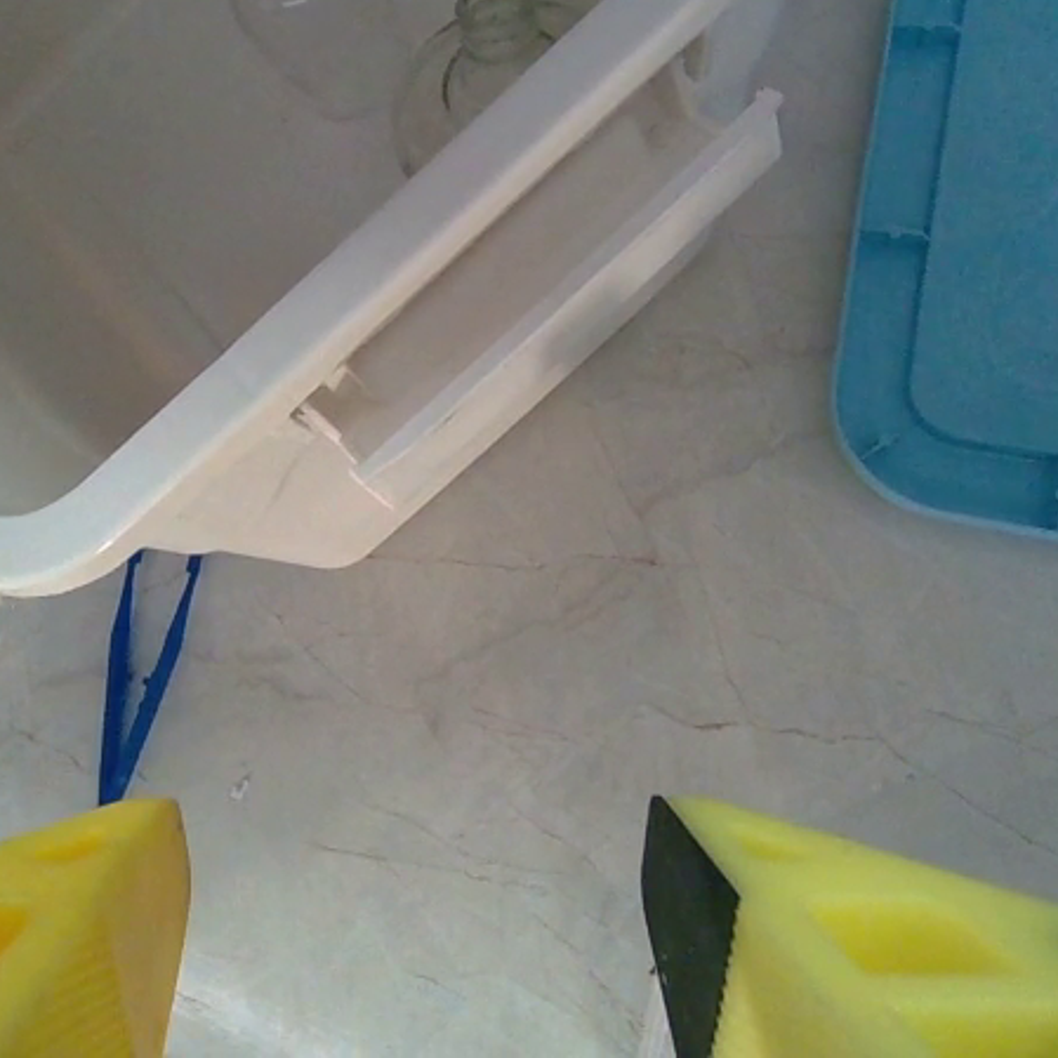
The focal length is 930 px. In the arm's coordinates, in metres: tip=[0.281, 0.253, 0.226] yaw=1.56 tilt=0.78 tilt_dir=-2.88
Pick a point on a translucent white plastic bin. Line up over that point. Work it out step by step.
Translucent white plastic bin: at (107, 302)
Going straight down, the gripper lands at: (587, 790)
Offset right in the picture ≈ -0.179 m
Offset up in the picture ≈ 0.190 m
Picture right, in the arm's axes = (cos(yaw), sin(yaw)) = (cos(1.56), sin(1.56)) = (0.011, 1.000)
Picture up, in the arm's axes = (-sin(yaw), cos(yaw)) = (-1.000, 0.011)
Move = offset right * picture right + offset up * picture up = -0.179 * (0.011, 1.000) + 0.190 * (-1.000, 0.011) = (-0.192, -0.177) m
New position = tip + move = (0.281, 0.253) + (-0.192, -0.177) = (0.089, 0.076) m
Length of the move = sqrt((-0.192)^2 + (-0.177)^2) = 0.261 m
Lined up to begin with (within 0.02 m)? 0.261 >= 0.02, so no
